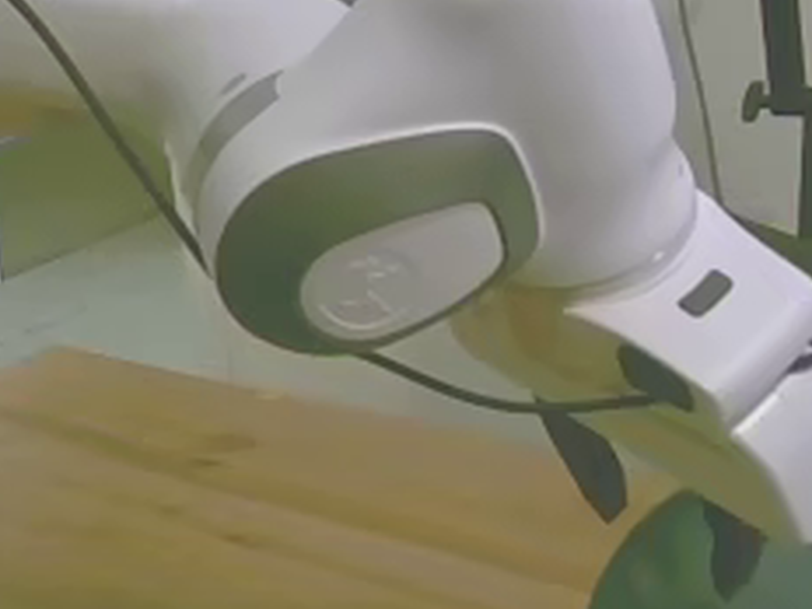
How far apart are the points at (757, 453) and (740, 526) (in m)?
0.090
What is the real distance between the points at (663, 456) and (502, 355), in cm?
9.2
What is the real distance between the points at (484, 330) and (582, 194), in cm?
16.9
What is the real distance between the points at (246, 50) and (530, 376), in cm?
21.5
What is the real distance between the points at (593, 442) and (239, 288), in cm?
26.6
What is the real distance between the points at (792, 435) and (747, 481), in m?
0.038
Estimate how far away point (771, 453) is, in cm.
48.3
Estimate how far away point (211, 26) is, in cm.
52.7
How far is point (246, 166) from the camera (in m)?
0.455
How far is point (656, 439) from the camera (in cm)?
55.5
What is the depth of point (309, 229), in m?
0.440
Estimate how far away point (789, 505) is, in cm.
49.6
